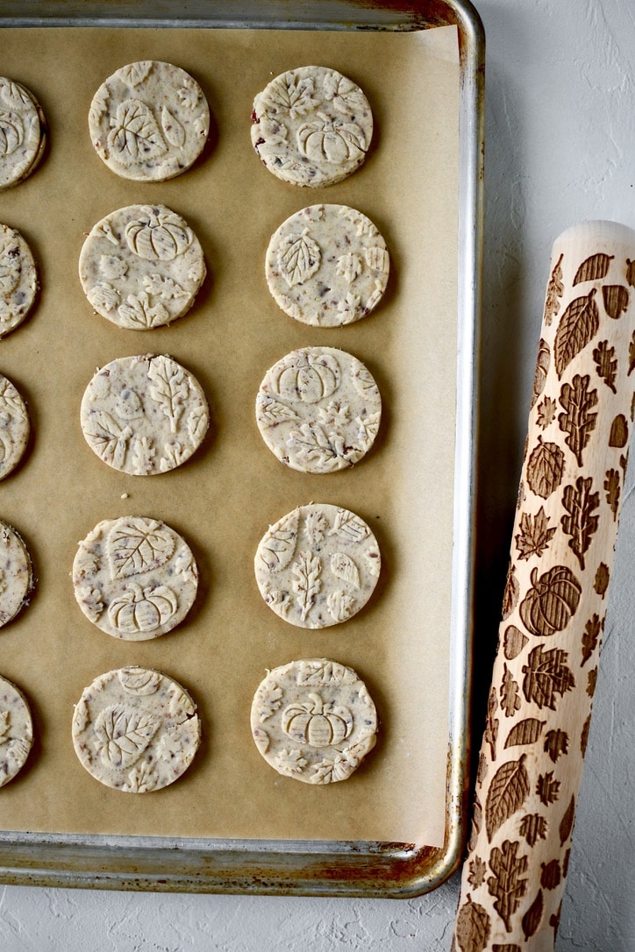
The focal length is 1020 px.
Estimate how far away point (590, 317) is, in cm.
44.1
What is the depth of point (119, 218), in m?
0.494
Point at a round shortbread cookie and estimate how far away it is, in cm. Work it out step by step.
Position in the image: (135, 729)
Edges: (74, 709), (196, 749)
Apparent size = sqrt((196 - 74)^2 + (749 - 709)^2) = 128 px
Actual size ≈ 6.1 cm
Distance = focal length * actual size / apparent size = 1020 * 6.1 / 128 = 48.6 cm
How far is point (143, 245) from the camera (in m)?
0.495
